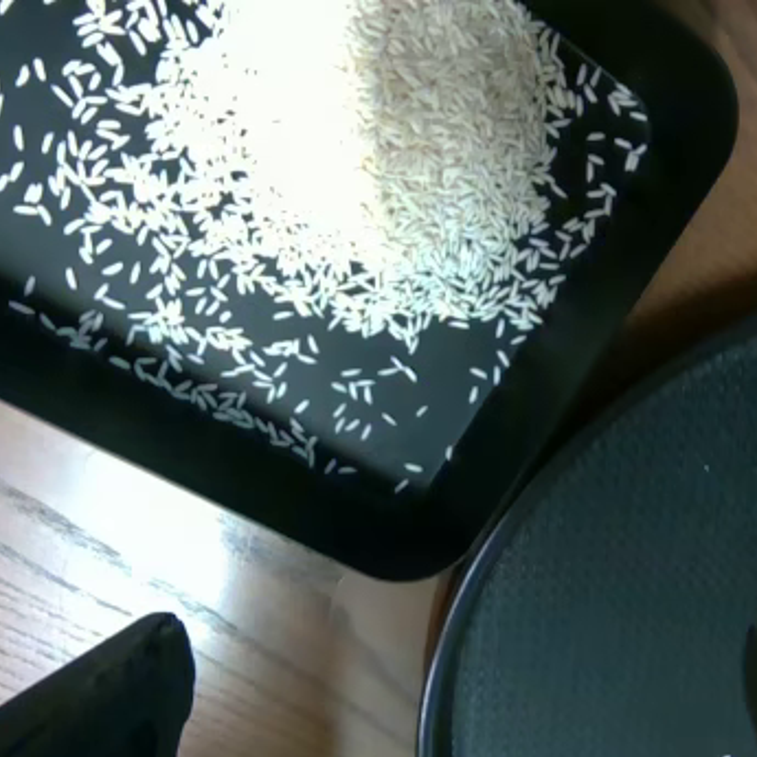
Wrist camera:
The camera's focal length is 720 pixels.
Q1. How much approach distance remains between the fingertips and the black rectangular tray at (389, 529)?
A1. 5.2 inches.

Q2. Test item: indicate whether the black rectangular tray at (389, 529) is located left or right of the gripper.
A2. Easy: left.

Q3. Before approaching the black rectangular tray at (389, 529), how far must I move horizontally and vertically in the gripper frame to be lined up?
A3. It's 1.1 inches left and 3.1 inches down in the gripper's frame.

